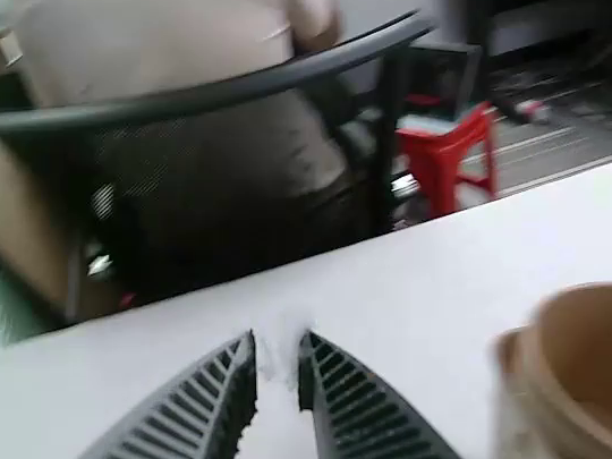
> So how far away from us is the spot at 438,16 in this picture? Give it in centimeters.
218 cm.
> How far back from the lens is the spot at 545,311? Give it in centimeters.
20 cm.
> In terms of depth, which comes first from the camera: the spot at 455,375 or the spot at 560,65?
The spot at 455,375.
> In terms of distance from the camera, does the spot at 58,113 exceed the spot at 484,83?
Nope.
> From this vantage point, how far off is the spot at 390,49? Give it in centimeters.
54 cm.
